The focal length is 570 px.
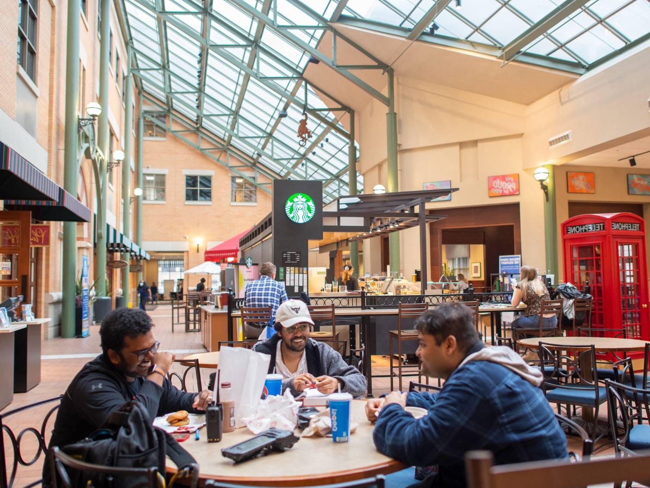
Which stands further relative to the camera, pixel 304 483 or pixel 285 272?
pixel 285 272

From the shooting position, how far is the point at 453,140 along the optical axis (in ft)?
50.7

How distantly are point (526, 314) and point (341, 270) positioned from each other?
15750 millimetres

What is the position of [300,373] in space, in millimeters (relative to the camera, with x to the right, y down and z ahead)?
(-142, 769, 3392)

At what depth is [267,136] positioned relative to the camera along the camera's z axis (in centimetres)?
2457

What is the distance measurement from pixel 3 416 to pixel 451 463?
180cm

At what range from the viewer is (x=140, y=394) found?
2.32 metres

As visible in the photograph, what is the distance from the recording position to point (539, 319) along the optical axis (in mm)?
7077

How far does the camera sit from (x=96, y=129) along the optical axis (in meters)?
16.8

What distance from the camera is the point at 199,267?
17604mm

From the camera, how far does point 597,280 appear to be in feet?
28.4

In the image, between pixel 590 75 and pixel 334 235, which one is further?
pixel 334 235

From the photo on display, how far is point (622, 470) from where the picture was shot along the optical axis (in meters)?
1.27

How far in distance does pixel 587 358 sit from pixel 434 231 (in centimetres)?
1114

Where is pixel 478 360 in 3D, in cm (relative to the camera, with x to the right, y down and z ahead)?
(51, 38, 185)

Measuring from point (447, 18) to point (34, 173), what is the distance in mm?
9872

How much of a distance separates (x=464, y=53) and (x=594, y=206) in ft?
17.6

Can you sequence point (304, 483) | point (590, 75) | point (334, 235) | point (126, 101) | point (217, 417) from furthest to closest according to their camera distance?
point (126, 101) → point (334, 235) → point (590, 75) → point (217, 417) → point (304, 483)

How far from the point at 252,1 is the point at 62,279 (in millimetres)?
9043

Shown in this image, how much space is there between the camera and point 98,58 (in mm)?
17707

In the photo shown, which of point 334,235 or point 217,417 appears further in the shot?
point 334,235

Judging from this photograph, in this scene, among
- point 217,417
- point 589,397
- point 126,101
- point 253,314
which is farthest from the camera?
point 126,101

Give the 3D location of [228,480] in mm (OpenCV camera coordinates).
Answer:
(-292, 718, 1749)
